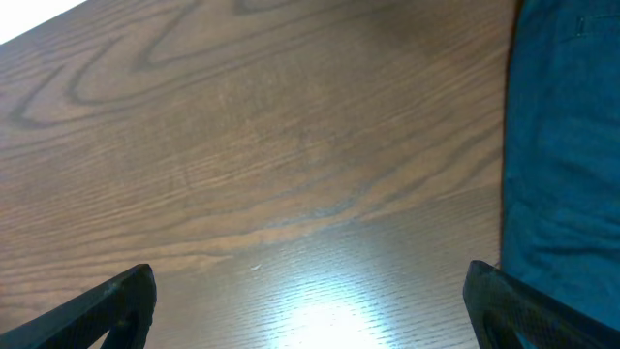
Lateral shift needed to align the end effector with the navy garment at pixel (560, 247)? Reply in plain English. 21.2 cm right, roughly.
fingertips to the navy garment, forward component along the tool axis only? Reply in plain English. The navy garment is 14.2 cm ahead.
